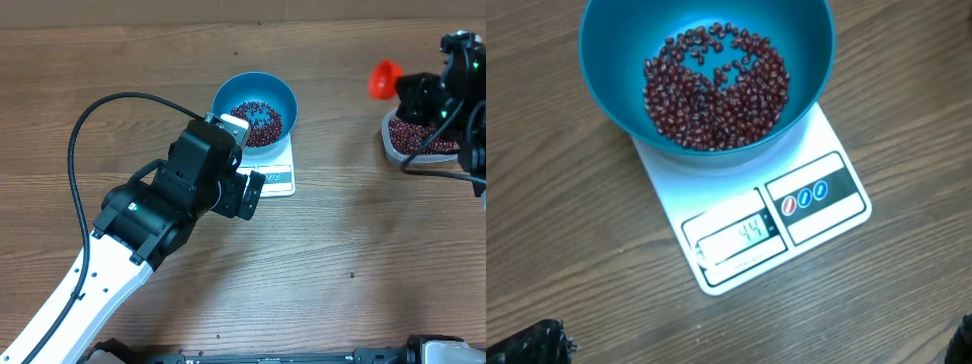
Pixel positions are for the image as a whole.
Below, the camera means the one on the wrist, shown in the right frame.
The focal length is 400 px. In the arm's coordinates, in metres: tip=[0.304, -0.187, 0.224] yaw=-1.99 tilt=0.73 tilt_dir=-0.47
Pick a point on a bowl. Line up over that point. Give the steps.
Bowl: at (616, 65)
Where the gripper would land: (749, 323)
Offset right in the picture ≈ -0.102 m
Offset up in the picture ≈ 0.180 m
Picture right, in the arm's axes = (cos(yaw), sin(yaw)) = (cos(-1.99), sin(-1.99)) = (-0.407, -0.913)
Picture up, in the arm's axes = (-sin(yaw), cos(yaw)) = (0.913, -0.407)
Move = offset right × picture right + offset up × picture up = -0.102 × (-0.407, -0.913) + 0.180 × (0.913, -0.407) = (0.206, 0.020) m
Target = tip + move = (0.304, -0.187) + (0.206, 0.020) = (0.510, -0.167) m
Length of the move = √(0.206² + 0.020²) = 0.207 m
Lined up already (within 0.02 m)? 0.207 ≥ 0.02, so no
